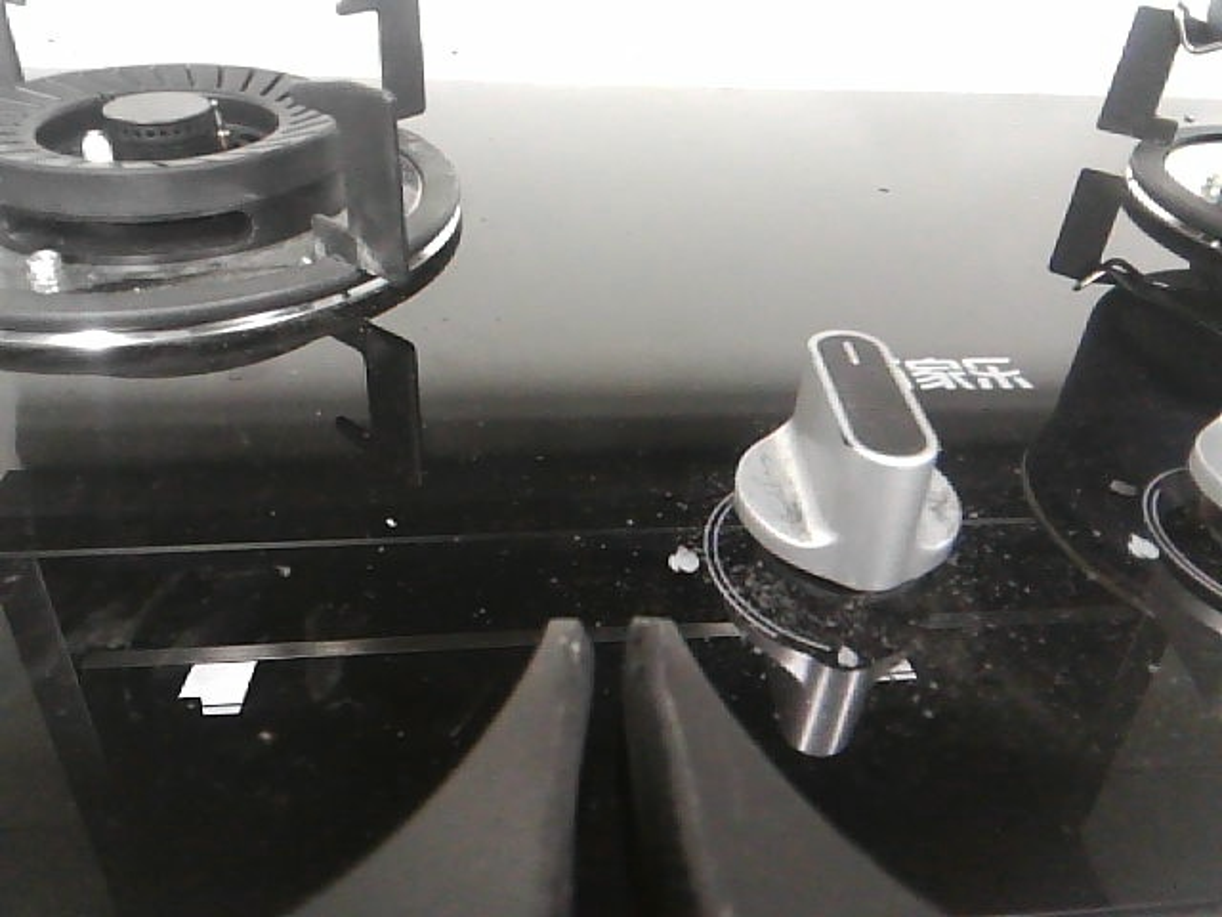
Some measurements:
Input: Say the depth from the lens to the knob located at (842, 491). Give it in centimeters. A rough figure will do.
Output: 16 cm
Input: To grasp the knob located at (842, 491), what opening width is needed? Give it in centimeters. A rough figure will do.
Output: 4 cm
